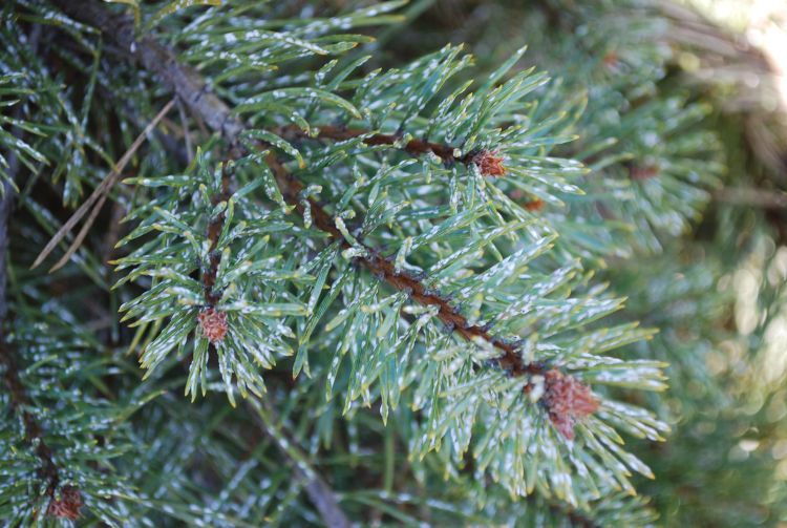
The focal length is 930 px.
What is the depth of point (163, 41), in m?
0.245
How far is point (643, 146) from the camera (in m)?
0.307
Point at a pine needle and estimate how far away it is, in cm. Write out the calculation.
Pixel: (96, 196)
Edge pixels: (33, 268), (173, 98)
Size in pixels = √((173 − 33)² + (268 − 98)²) = 220 px
Actual size ≈ 5.6 cm
Depth = focal length × actual size ÷ size in pixels = 930 × 5.6 ÷ 220 = 23.7 cm
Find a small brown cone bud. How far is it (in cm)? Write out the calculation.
Pixel: (567, 401)
Edge pixels: (555, 368), (573, 438)
Size in pixels = √((573 − 555)² + (438 − 368)²) = 72 px
Actual size ≈ 1.5 cm
Depth = focal length × actual size ÷ size in pixels = 930 × 1.5 ÷ 72 = 19.4 cm
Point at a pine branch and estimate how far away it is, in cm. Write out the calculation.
Pixel: (375, 140)
Edge pixels: (274, 129), (471, 154)
Size in pixels = √((471 − 274)² + (154 − 129)²) = 199 px
Actual size ≈ 4.8 cm
Depth = focal length × actual size ÷ size in pixels = 930 × 4.8 ÷ 199 = 22.4 cm
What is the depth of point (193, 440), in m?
0.271
